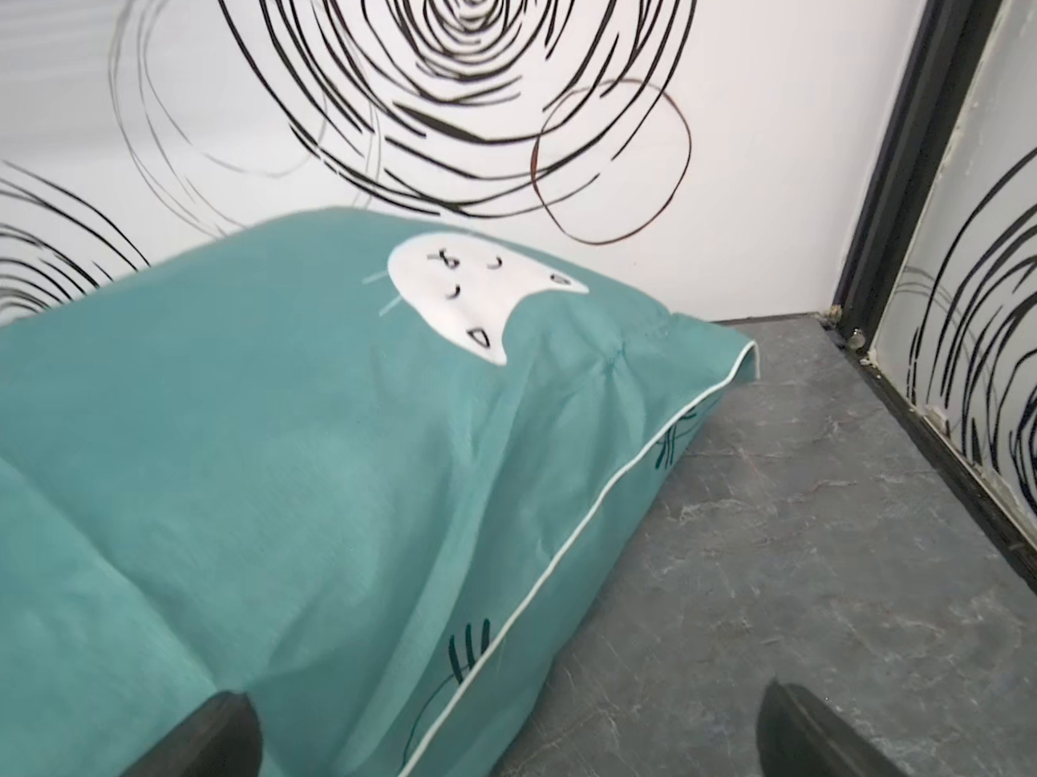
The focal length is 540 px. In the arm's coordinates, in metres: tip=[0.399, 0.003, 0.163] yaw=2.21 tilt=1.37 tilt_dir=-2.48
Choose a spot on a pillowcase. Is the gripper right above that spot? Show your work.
Pillowcase: pixel (129, 470)
Where the gripper would land: below the picture
Error right in the picture ≈ -0.116 m
Error up in the picture ≈ 0.072 m
Picture right, in the arm's axes = (cos(yaw), sin(yaw)) = (cos(2.21), sin(2.21)) = (-0.597, 0.803)
Picture up, in the arm's axes = (-sin(yaw), cos(yaw)) = (-0.803, -0.597)
Move = error right · picture right + error up · picture up = -0.116 · (-0.597, 0.803) + 0.072 · (-0.803, -0.597) = (0.011, -0.136) m
Goal = tip + move = (0.399, 0.003) + (0.011, -0.136) = (0.410, -0.133) m
Distance to move = √(0.011² + (-0.136)²) = 0.136 m
Lined up (within 0.02 m)? 0.136 ≥ 0.02, so no
